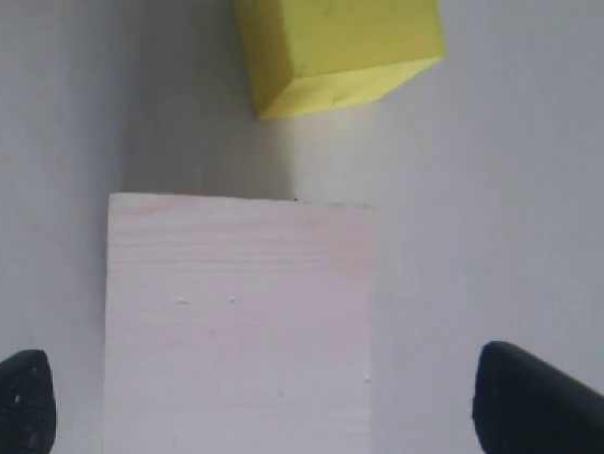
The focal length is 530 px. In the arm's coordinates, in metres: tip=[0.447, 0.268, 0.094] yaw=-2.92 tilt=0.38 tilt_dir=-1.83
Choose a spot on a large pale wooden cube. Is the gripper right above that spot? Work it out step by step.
Large pale wooden cube: at (240, 328)
Spot straight below the gripper: (236, 344)
Error right in the image ≈ 0.001 m
Error up in the image ≈ 0.005 m
Image right, in the arm's axes = (cos(yaw), sin(yaw)) = (cos(-2.92), sin(-2.92)) = (-0.976, -0.220)
Image up, in the arm's axes = (-sin(yaw), cos(yaw)) = (0.220, -0.976)
Move = error right · image right + error up · image up = 0.001 · (-0.976, -0.220) + 0.005 · (0.220, -0.976) = (0.000, -0.005) m
Goal = tip + move = (0.447, 0.268) + (0.000, -0.005) = (0.447, 0.263) m
Length of the move = √(0.000² + (-0.005)²) = 0.005 m
Lined up (within 0.02 m)? 0.005 < 0.02, so yes
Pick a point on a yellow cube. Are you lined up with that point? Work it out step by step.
Yellow cube: at (318, 54)
Spot straight below the gripper: (236, 344)
Error right in the image ≈ 0.030 m
Error up in the image ≈ 0.097 m
Image right, in the arm's axes = (cos(yaw), sin(yaw)) = (cos(-2.92), sin(-2.92)) = (-0.976, -0.220)
Image up, in the arm's axes = (-sin(yaw), cos(yaw)) = (0.220, -0.976)
Move = error right · image right + error up · image up = 0.030 · (-0.976, -0.220) + 0.097 · (0.220, -0.976) = (-0.008, -0.101) m
Goal = tip + move = (0.447, 0.268) + (-0.008, -0.101) = (0.439, 0.167) m
Length of the move = √((-0.008)² + (-0.101)²) = 0.101 m
Lined up (within 0.02 m)? 0.101 ≥ 0.02, so no
